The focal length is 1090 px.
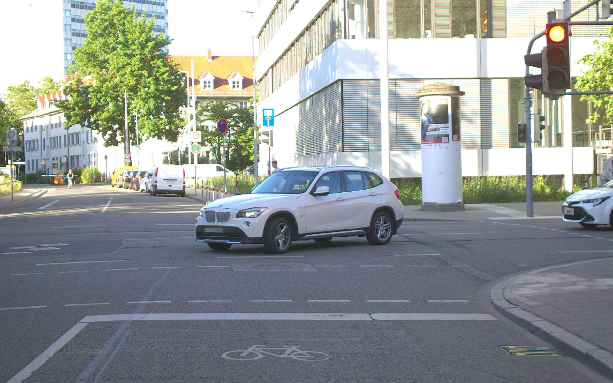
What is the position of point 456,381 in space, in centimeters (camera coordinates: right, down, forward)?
(114, 145, 822)

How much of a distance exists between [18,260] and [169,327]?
920cm

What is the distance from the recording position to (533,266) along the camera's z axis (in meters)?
17.1

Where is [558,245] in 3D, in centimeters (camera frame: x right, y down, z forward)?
(479, 109, 2063)

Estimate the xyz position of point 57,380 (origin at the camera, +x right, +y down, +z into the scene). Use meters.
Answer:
(-1.83, 1.42, 8.11)

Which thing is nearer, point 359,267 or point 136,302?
point 136,302

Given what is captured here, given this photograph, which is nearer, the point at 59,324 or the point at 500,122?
the point at 59,324

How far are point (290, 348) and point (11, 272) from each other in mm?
8817

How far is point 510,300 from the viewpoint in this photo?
42.6 feet

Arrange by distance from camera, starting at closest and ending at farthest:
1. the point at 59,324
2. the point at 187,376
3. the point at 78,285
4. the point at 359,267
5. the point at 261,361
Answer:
the point at 187,376, the point at 261,361, the point at 59,324, the point at 78,285, the point at 359,267

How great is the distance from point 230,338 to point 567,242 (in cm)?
1277

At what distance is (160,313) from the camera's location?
11811mm

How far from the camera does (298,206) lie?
1936 centimetres

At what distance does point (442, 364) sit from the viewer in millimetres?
8902

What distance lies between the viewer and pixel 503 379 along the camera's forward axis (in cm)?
829

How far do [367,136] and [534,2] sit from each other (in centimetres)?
943

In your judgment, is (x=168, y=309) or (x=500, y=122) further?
(x=500, y=122)

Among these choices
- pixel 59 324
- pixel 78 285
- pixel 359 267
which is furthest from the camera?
pixel 359 267

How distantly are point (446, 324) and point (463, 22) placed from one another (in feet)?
142

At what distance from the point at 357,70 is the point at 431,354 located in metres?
38.1

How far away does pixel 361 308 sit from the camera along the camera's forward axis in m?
12.3

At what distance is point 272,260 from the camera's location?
1789 centimetres

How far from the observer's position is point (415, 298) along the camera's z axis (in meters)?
13.2
